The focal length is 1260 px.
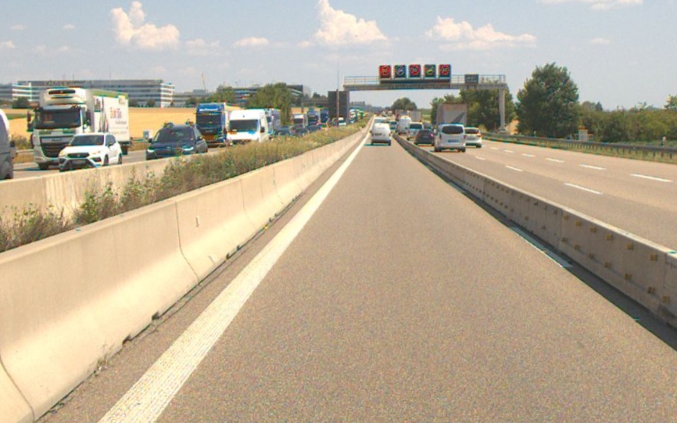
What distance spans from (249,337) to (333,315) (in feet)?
3.77

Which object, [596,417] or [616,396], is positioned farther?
[616,396]

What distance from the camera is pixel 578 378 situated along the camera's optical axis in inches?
309

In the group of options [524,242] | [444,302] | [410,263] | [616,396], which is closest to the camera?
[616,396]

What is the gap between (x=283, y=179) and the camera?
26076 millimetres

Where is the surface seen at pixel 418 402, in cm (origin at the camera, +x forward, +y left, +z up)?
(721, -46, -103)

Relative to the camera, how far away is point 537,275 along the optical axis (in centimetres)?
1344

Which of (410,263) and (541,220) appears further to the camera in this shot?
(541,220)

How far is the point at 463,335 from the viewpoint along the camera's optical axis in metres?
9.46

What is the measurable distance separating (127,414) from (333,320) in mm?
3538

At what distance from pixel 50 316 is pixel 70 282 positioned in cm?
53

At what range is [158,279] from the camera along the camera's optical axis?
10.8 metres

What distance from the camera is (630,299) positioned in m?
11.5

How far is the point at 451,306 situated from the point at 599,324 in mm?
1514

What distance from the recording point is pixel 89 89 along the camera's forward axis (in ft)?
204

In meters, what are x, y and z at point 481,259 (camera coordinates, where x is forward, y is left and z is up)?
(15.02, -1.70, -0.55)

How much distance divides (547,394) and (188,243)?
6140 mm

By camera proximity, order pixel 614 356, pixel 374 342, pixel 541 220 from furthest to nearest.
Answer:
pixel 541 220
pixel 374 342
pixel 614 356

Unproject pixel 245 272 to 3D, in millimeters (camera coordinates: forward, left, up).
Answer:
(13635, 997, -620)

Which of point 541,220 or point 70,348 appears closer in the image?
point 70,348

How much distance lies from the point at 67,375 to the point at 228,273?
245 inches

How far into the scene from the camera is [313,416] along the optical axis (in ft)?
22.6

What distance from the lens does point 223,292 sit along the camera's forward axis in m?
11.8
